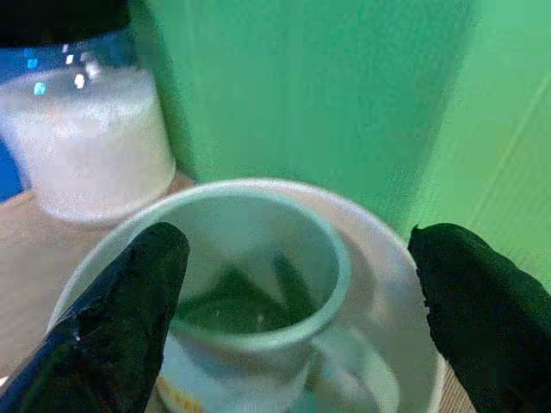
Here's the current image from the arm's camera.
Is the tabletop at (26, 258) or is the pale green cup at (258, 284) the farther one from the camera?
the tabletop
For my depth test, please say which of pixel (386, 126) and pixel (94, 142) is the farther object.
pixel (94, 142)
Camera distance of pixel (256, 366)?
4.9 inches
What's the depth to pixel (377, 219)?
7.3 inches
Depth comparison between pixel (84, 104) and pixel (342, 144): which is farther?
pixel (84, 104)
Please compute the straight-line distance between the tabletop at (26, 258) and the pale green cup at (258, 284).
7.4 inches
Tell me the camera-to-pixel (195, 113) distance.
9.9 inches
